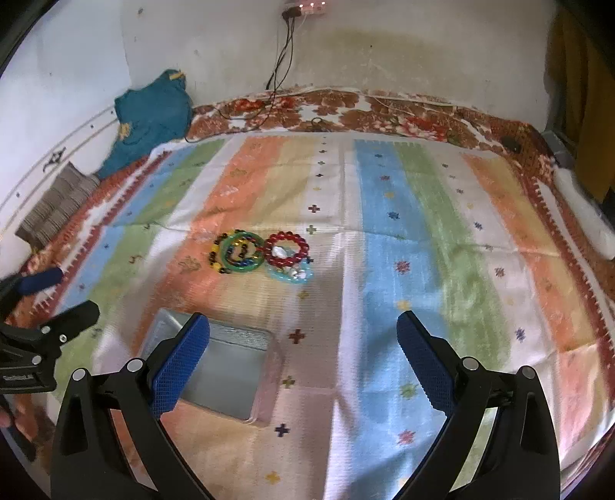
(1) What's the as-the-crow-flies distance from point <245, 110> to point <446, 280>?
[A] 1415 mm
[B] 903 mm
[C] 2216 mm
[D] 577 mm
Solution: B
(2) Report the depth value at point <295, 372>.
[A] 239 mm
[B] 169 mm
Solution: A
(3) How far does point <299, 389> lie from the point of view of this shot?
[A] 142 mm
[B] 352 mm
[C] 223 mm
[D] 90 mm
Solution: C
